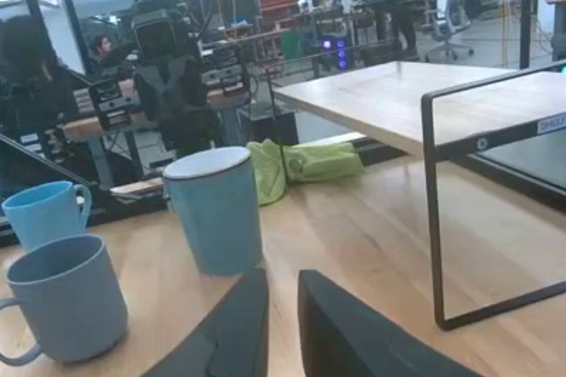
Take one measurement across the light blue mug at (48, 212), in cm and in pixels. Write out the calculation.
Actual size ~ 11.2 cm
Edge pixels: (11, 224), (92, 200)
Size in the image = sqrt((92 - 11)**2 + (224 - 200)**2) = 84 px
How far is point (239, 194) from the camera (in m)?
0.466
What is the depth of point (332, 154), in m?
0.706
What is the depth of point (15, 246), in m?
0.718
